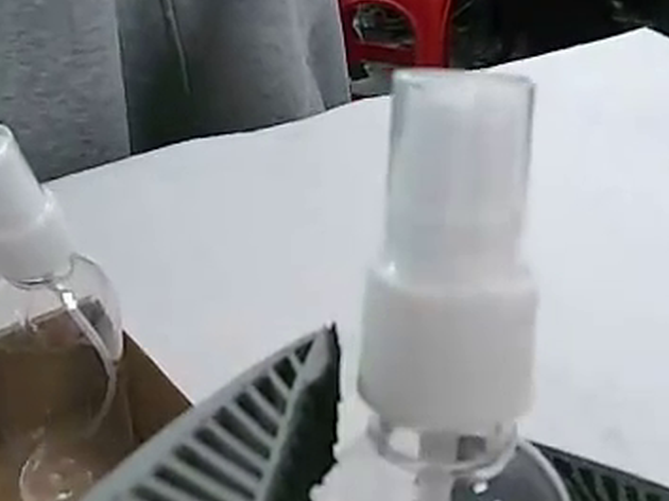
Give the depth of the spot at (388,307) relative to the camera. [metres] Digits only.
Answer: 0.112
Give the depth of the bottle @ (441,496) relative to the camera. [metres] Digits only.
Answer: 0.110
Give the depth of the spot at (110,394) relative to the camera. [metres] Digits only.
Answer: 0.295
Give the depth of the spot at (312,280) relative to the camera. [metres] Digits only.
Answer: 0.416
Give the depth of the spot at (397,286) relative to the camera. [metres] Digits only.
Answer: 0.110
